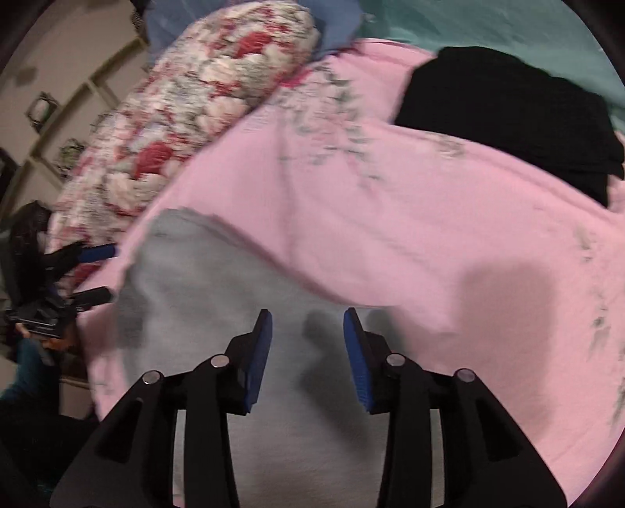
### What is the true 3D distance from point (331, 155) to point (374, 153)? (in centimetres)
4.9 cm

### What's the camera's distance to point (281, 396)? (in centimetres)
12.9 cm

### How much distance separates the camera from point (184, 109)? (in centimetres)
30.7 cm

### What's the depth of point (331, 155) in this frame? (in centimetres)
24.3 cm

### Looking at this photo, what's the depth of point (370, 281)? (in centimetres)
17.5 cm

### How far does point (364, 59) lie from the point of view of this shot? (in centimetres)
30.3 cm

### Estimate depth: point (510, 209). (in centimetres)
14.6 cm

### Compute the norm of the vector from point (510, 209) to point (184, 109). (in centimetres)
46.0 cm

